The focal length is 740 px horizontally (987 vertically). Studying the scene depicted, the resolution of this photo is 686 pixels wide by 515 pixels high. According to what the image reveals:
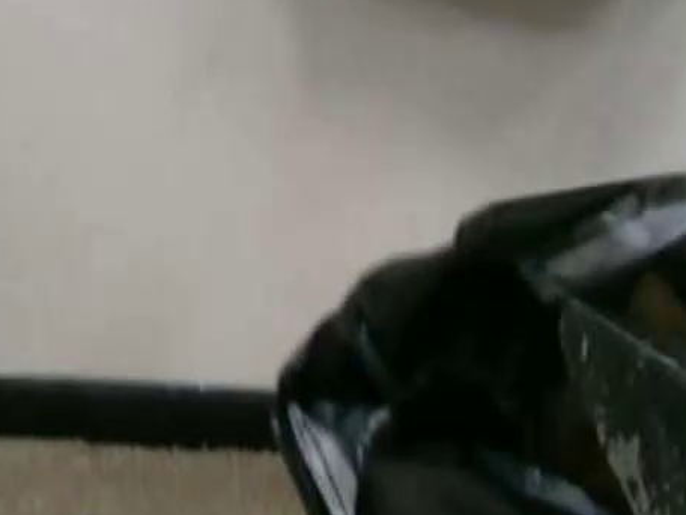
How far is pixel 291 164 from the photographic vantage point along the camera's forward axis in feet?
1.962

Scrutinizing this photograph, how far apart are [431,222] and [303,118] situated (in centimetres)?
13.6

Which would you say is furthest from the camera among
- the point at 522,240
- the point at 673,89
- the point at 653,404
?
the point at 673,89

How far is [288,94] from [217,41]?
6.3 centimetres

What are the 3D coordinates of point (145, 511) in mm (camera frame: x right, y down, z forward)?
(-177, 171, 639)

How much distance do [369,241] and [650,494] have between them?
0.534 m

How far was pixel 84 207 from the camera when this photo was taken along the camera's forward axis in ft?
1.892

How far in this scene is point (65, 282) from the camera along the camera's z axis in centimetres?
60.3

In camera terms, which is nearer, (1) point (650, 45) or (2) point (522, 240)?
(2) point (522, 240)

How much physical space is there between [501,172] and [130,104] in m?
0.302

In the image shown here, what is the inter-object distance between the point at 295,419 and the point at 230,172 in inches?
10.51

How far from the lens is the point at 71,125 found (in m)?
0.543

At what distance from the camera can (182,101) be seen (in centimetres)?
55.5

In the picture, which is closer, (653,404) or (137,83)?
(653,404)

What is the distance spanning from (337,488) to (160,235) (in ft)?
1.042

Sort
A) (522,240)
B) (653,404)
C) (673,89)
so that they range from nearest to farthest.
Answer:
(653,404)
(522,240)
(673,89)

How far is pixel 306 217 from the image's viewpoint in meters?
0.622

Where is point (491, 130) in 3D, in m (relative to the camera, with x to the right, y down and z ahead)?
(0.112, -0.074, 0.619)

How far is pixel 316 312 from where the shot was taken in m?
0.669

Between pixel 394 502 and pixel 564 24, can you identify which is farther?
pixel 564 24

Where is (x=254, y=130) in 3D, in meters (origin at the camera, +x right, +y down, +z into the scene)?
(-0.070, -0.074, 0.578)

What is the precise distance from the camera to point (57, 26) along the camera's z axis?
50.9cm

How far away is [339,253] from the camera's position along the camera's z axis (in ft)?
2.113
